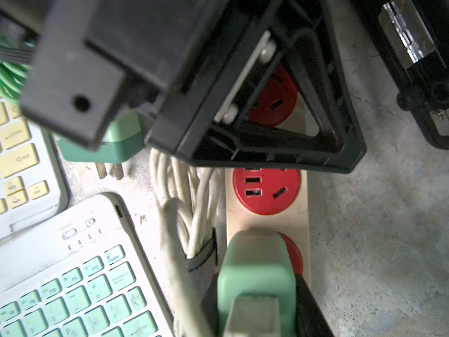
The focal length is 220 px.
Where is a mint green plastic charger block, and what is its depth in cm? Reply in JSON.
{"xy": [256, 271], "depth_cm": 7.0}
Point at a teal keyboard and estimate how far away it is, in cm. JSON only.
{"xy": [83, 314], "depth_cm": 15.1}
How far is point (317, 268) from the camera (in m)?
0.150
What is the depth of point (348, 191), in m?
0.151
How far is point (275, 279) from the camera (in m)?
0.070
